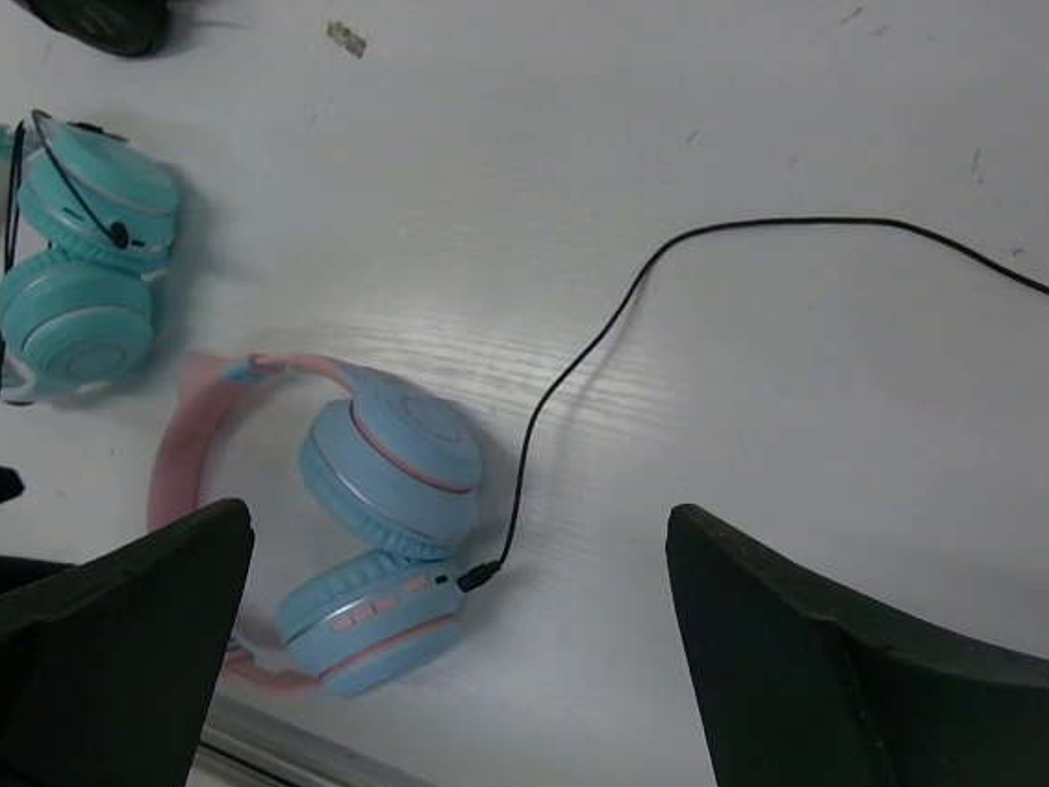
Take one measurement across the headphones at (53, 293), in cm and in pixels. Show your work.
Physical span ≈ 15.4 cm
Edge pixels: (49, 395), (62, 123)
Apparent span = √((62 - 49)² + (395 - 123)²) = 272 px
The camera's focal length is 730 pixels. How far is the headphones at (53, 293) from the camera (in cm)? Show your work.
Distance from the camera = focal length · physical span / apparent span = 730 · 15.4 / 272 = 41.3 cm
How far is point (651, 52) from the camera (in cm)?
34.5
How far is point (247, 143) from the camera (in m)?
0.429
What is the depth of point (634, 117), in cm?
34.7
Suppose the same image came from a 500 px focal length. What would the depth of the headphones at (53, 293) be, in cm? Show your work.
Distance from the camera = focal length · physical span / apparent span = 500 · 15.4 / 272 = 28.3 cm
